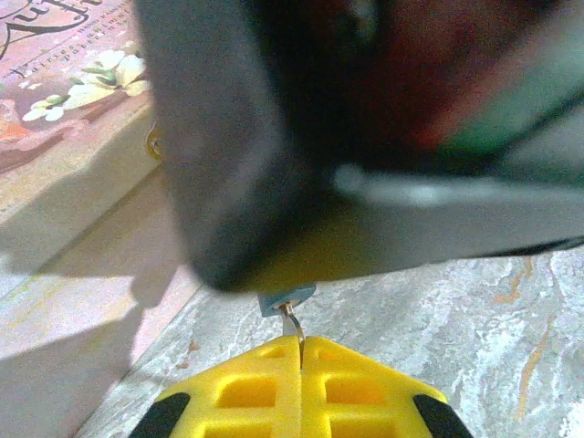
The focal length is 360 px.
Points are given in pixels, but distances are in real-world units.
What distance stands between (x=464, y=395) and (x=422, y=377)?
0.56 inches

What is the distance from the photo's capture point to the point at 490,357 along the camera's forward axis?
0.129 meters

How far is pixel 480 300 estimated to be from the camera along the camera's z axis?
14.1 cm

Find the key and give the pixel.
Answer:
[293,325]

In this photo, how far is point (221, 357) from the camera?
0.138m

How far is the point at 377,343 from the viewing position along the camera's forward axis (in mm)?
136

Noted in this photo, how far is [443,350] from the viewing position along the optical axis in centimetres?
13.2

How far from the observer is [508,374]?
0.411 feet

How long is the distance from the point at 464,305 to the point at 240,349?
90mm

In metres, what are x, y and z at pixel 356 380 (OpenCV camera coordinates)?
(0.012, 0.032, 0.071)

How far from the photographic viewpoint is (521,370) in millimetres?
126

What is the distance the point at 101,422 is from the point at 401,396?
0.120 meters

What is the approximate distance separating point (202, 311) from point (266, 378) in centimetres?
8.6

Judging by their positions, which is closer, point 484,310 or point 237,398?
point 237,398

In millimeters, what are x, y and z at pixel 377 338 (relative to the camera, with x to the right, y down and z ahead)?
(31, 45, 137)

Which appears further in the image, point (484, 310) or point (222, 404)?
point (484, 310)

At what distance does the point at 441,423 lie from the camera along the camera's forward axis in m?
0.055

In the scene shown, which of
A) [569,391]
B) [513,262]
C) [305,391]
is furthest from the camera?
[513,262]
